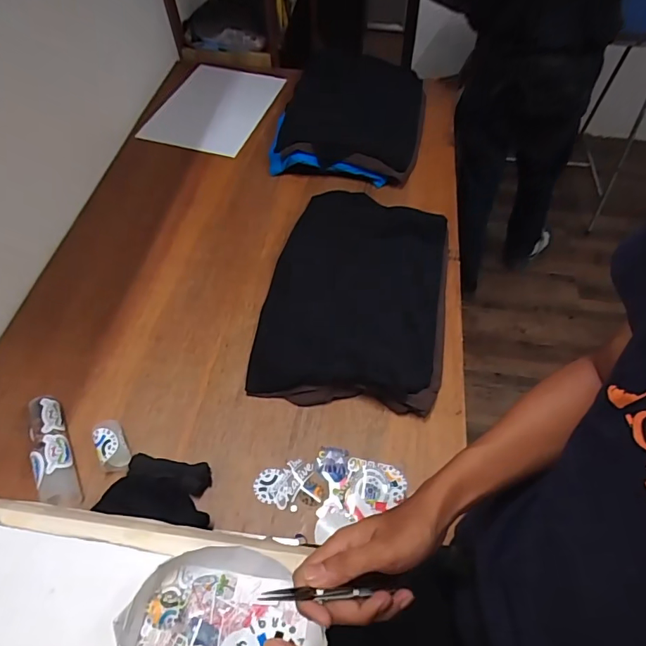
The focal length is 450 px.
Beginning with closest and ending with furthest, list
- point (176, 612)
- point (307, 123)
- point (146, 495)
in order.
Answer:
point (176, 612), point (146, 495), point (307, 123)

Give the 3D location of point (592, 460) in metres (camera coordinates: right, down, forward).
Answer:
(0.205, 0.105, 0.330)

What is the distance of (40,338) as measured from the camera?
876mm

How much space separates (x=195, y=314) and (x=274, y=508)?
1.381 ft

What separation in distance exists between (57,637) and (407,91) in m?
1.612

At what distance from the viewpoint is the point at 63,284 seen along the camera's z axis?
977 mm

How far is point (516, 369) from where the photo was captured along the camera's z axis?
1760 millimetres

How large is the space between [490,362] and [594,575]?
1548 mm

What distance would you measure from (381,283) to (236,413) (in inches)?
17.78

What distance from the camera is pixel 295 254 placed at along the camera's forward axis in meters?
1.042

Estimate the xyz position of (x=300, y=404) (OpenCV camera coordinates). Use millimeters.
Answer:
(-41, 148, 802)

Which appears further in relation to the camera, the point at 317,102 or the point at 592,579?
the point at 317,102

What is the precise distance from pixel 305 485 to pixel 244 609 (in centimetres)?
25.6

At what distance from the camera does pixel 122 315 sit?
93.6cm

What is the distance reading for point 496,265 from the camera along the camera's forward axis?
2.035 meters

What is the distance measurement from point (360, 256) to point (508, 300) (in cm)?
121.0

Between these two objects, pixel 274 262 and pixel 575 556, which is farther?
pixel 274 262

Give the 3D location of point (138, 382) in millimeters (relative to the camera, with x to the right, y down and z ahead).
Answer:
(-340, 111, 837)

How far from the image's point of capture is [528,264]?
2.093 metres

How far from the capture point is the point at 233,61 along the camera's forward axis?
1.530 metres

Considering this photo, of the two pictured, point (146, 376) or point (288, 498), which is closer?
point (288, 498)

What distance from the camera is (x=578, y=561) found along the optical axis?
323 mm

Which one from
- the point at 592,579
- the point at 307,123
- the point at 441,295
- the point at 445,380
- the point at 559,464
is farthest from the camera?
the point at 307,123
